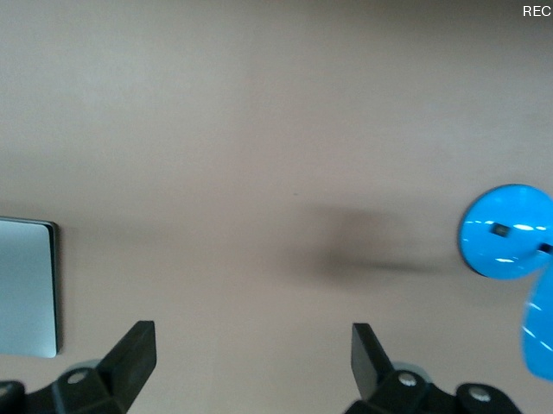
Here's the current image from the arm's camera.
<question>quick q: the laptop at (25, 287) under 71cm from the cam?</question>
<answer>yes</answer>
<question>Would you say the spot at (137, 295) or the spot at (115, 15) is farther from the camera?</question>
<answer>The spot at (137, 295) is more distant.</answer>
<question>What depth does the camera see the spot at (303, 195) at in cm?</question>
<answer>That's 45.8cm.</answer>
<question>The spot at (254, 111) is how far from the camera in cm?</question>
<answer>About 43.1cm.</answer>
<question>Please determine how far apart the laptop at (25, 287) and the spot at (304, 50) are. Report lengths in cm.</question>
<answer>It comes to 50.4cm.</answer>
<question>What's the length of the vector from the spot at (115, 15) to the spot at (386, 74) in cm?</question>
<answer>They're about 34.3cm apart.</answer>
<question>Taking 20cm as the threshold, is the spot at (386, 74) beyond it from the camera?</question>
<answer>yes</answer>
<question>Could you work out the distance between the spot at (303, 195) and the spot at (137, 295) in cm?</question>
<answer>approx 28.4cm</answer>
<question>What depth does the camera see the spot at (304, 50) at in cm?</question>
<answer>It's about 41.6cm away.</answer>
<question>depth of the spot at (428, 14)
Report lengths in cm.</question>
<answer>Roughly 40.9cm.</answer>
